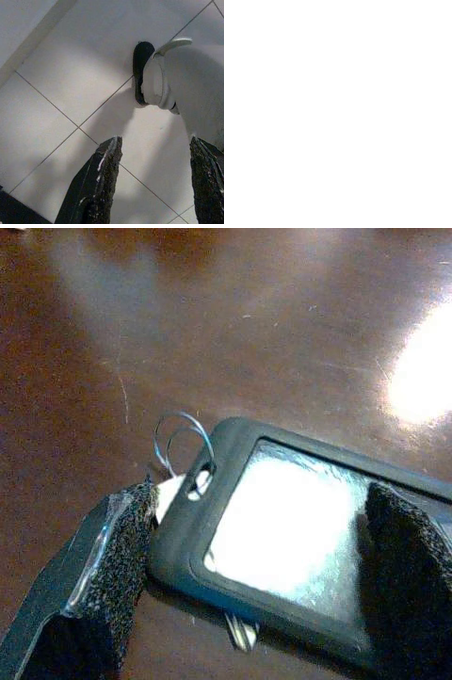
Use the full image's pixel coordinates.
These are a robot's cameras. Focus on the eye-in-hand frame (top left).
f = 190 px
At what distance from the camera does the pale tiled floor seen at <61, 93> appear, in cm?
63.5
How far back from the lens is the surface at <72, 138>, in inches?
26.5
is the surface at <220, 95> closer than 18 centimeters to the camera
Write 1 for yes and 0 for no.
1
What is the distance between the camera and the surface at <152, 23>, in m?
0.560
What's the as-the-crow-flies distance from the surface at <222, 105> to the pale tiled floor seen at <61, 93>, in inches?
22.8
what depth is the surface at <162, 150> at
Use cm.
68.3
